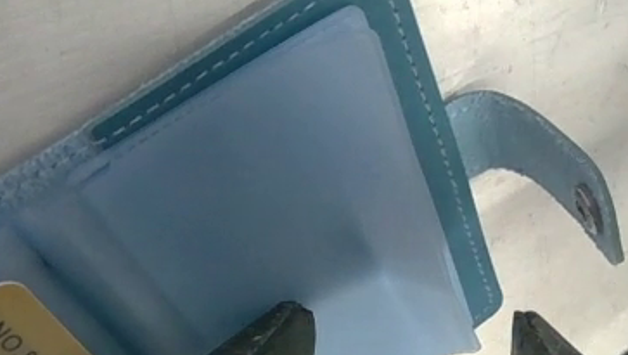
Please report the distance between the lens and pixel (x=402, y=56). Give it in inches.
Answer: 5.5 in or so.
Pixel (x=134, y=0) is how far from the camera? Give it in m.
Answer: About 0.119 m.
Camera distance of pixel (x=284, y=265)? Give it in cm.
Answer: Pixel (x=284, y=265) sits about 14.2 cm away.
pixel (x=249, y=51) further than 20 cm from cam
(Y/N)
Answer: N
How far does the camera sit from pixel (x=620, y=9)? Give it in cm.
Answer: Depth: 17.9 cm.
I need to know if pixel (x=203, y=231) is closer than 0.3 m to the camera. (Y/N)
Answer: Y
